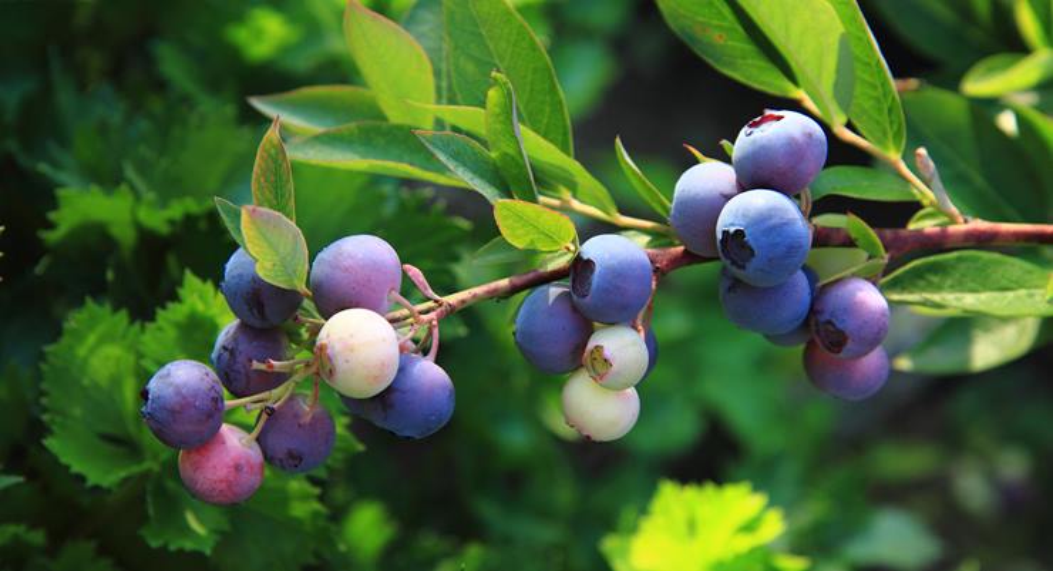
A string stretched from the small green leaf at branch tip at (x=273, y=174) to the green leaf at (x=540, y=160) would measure 0.050 m.
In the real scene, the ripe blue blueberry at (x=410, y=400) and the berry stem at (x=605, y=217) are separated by 0.058 m, point to point.
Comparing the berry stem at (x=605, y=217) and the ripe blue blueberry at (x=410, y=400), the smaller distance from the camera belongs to the ripe blue blueberry.
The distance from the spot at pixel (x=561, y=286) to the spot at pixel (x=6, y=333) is 0.157 m.
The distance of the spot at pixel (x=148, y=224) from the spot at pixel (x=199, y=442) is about 0.104 m.
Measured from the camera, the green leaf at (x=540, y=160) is 0.275 m away.
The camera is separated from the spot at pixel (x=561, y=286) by 0.258 m.
